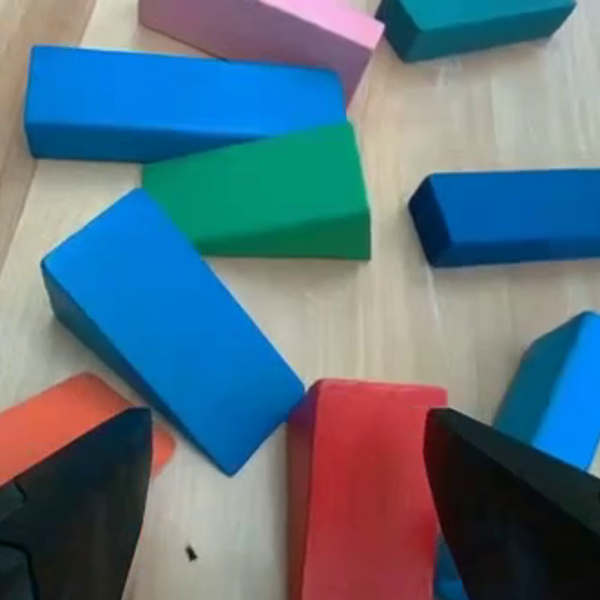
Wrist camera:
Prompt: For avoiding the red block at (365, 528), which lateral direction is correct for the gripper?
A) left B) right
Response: A

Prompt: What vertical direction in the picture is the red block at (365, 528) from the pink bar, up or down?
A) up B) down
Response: B

